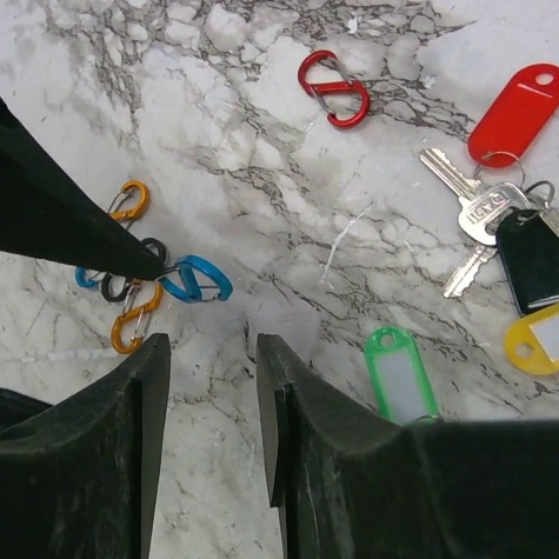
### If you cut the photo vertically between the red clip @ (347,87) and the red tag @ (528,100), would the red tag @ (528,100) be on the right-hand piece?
Yes.

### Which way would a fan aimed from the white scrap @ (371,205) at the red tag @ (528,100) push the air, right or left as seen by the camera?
Right.

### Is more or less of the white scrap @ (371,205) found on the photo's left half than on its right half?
Less.

